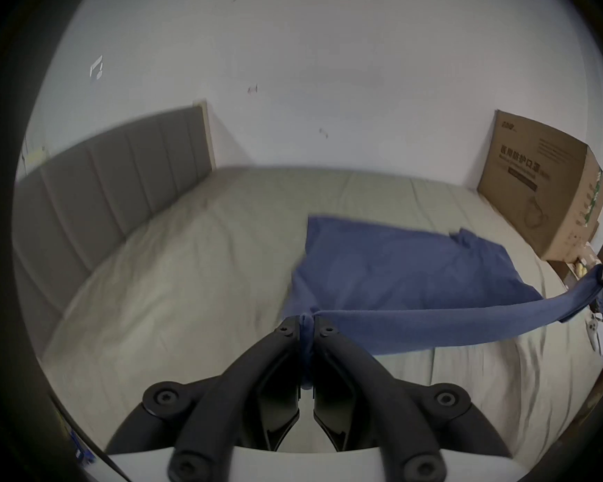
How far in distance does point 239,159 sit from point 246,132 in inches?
6.03

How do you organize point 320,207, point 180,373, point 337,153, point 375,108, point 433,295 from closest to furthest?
point 180,373 → point 433,295 → point 320,207 → point 375,108 → point 337,153

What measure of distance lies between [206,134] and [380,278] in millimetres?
993

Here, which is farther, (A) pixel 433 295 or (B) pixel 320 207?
(B) pixel 320 207

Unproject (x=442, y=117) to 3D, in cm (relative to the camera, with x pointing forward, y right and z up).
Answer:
(64.3, 66.6, 57.8)

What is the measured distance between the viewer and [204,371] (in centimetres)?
22.4

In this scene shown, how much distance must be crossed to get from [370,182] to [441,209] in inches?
12.16

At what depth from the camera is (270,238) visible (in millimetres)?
465

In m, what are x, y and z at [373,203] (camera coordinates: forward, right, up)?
(0.606, 0.236, 0.120)

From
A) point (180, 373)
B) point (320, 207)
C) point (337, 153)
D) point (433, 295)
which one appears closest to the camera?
point (180, 373)

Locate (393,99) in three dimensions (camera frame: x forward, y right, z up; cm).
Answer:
(65.4, 40.5, 62.3)

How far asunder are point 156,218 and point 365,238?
667mm

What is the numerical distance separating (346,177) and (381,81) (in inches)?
18.70

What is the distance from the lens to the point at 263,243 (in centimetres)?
45.3

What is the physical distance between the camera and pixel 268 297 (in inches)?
13.24

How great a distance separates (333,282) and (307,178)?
53.3 cm

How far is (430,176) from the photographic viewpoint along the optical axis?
0.843m

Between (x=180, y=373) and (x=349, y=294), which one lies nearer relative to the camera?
(x=180, y=373)

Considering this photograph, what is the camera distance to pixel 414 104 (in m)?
0.645

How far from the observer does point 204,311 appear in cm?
30.6

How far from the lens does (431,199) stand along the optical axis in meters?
0.646

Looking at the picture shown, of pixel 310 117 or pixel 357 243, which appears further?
pixel 310 117

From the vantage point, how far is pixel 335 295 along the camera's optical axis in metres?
0.333
